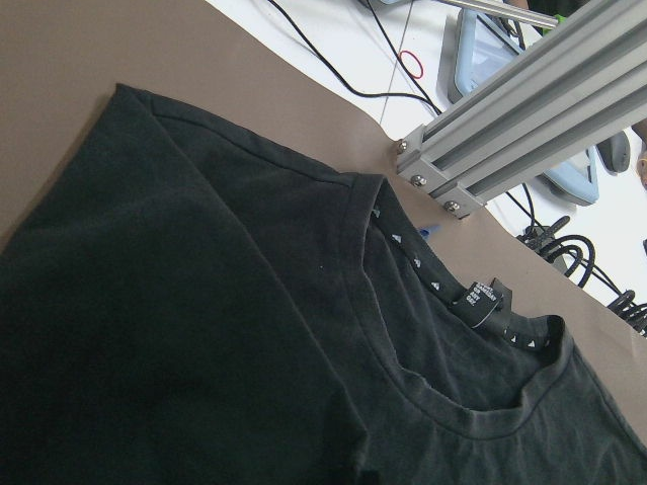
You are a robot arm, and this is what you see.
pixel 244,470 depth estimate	18.1 centimetres
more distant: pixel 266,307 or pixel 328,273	Pixel 328,273
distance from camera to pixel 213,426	18.3 centimetres
